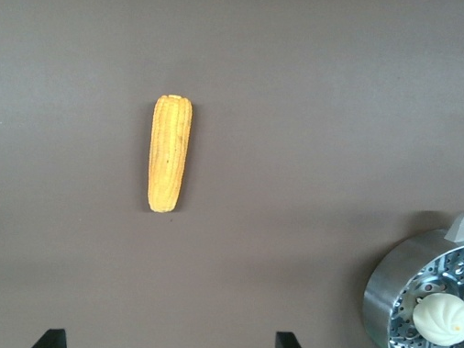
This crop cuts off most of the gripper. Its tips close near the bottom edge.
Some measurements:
I'd like to know the vertical offset, gripper frame, from my fingers' line to the corn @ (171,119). Answer in centimetres. A rough figure will do. Write numbers in words.
up fourteen centimetres

Distance of the corn from the lens? Answer in centimetres. A rough figure will do. Write numbers in words.
forty-six centimetres

Is the corn located at the right of the gripper, in this picture?
no

